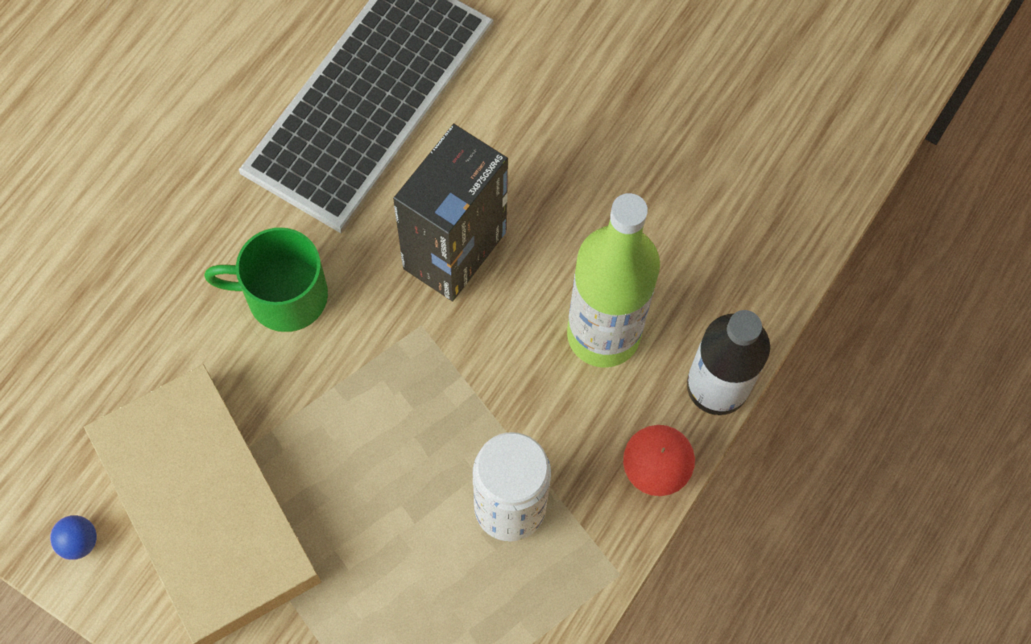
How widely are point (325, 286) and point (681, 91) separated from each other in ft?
1.476

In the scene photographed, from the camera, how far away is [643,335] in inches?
60.74

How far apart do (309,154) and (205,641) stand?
1.701 ft

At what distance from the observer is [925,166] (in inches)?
95.08

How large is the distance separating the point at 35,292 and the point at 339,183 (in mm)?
333

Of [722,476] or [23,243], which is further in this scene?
[722,476]

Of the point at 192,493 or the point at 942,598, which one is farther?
the point at 942,598

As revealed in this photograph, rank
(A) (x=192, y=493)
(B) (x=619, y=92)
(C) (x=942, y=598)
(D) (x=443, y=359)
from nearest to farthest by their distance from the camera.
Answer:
1. (A) (x=192, y=493)
2. (D) (x=443, y=359)
3. (B) (x=619, y=92)
4. (C) (x=942, y=598)

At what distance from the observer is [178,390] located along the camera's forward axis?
4.818ft

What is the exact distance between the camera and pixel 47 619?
2138 millimetres

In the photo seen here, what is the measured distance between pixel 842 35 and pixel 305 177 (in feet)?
2.025

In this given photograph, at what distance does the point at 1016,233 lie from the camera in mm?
2376

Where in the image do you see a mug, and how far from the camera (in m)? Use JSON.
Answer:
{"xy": [277, 278], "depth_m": 1.554}

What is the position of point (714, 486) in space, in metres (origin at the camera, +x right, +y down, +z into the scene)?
(0.296, 0.245, 2.222)

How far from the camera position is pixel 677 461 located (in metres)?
1.433

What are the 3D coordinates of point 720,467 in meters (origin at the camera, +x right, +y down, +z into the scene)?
(0.306, 0.217, 2.233)

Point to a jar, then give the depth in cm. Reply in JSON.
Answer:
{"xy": [511, 486], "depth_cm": 132.6}

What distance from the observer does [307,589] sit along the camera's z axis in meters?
1.440

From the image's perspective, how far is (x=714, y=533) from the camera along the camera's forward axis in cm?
219.8
